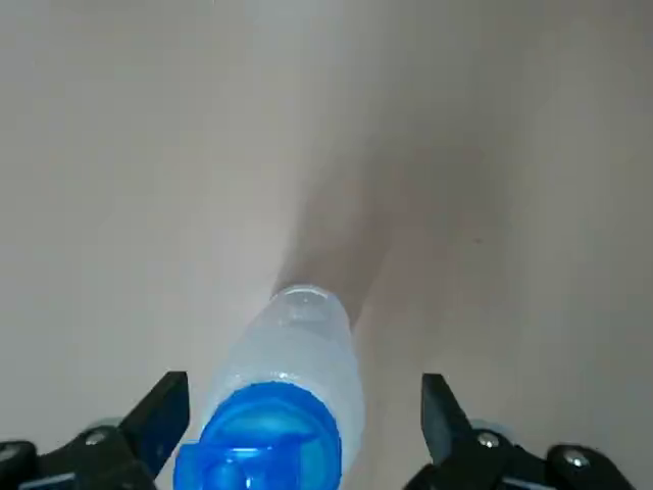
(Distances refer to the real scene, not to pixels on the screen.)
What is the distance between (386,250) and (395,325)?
76mm

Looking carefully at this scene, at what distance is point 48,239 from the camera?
0.395 metres

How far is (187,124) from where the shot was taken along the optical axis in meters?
0.393

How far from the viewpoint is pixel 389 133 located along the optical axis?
39.5 centimetres

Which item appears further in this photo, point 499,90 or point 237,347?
point 499,90

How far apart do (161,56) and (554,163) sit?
40.9 centimetres

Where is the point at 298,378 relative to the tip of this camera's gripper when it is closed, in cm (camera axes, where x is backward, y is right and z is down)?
(-2.8, -0.6, 0.9)

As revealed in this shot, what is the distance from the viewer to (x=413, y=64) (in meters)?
0.393

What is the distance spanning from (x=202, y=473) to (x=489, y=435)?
0.107 m

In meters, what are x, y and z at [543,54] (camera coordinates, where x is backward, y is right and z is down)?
(-0.394, 0.216, -0.197)

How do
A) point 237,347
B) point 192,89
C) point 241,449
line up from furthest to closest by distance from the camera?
1. point 192,89
2. point 237,347
3. point 241,449

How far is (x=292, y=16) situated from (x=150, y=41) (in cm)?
14.3

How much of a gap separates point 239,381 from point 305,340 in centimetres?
5.6

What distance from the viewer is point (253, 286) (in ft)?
1.309

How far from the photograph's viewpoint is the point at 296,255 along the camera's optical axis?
39.9 centimetres

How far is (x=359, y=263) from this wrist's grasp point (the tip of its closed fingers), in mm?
249

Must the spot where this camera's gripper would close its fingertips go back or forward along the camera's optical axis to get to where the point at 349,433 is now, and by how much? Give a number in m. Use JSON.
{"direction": "forward", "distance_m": 0.036}

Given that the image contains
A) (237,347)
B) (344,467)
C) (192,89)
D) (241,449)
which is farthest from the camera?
(192,89)

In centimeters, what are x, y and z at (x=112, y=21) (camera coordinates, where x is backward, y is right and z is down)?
(-39.0, -21.4, -22.7)

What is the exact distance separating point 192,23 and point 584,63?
394mm

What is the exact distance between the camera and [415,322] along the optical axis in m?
0.402

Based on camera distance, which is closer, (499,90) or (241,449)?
(241,449)

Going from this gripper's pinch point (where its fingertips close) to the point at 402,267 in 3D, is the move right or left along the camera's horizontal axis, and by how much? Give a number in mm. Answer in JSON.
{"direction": "right", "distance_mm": 83}

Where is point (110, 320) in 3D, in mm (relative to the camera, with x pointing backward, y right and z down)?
(-399, -221, 70)

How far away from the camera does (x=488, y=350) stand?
1.324 ft

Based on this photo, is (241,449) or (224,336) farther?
(224,336)

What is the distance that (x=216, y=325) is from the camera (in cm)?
40.0
